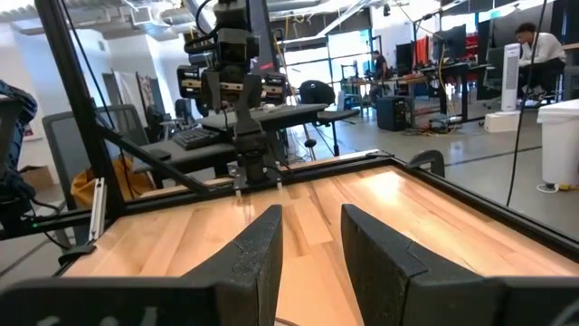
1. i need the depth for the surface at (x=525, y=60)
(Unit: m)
4.1 m
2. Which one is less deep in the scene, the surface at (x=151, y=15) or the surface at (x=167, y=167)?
the surface at (x=167, y=167)
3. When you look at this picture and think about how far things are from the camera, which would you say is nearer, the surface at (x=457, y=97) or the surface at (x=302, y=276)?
the surface at (x=302, y=276)
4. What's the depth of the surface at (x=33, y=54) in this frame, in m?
4.3 m
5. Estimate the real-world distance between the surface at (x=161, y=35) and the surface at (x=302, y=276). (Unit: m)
5.7 m
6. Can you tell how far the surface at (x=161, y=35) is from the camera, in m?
5.1 m
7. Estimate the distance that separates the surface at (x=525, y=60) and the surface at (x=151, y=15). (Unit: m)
5.8 m
